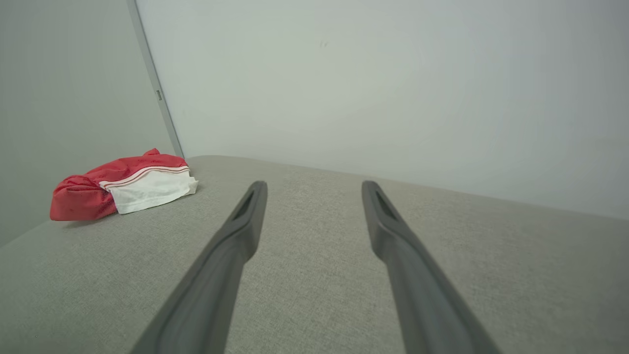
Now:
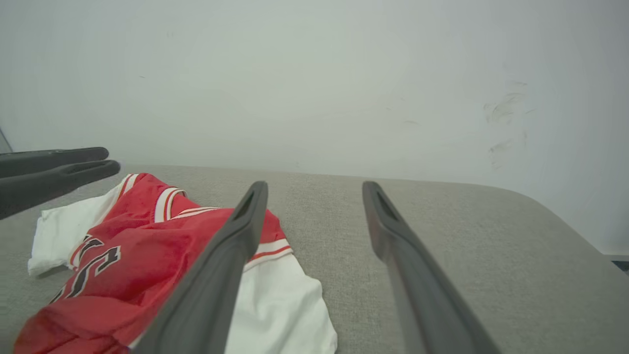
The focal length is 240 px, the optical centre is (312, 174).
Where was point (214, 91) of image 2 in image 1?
[355, 97]
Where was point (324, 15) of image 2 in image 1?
[496, 12]
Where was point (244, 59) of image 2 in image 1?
[392, 64]
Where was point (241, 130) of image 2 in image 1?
[375, 136]
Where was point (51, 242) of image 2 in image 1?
hidden
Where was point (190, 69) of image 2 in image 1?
[335, 76]
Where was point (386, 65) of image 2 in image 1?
[576, 67]
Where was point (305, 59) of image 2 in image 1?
[464, 62]
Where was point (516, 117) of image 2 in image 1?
out of view
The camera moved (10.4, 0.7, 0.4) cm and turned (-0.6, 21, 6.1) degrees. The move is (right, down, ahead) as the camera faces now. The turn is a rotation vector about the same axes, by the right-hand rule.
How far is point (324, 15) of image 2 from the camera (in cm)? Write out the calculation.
In image 1: (496, 12)
Lens distortion: too large to triangulate
Depth by eye ≈ 47.5 cm
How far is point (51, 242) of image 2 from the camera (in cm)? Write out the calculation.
In image 1: hidden, so can't triangulate
Depth by eye ≈ 27.3 cm
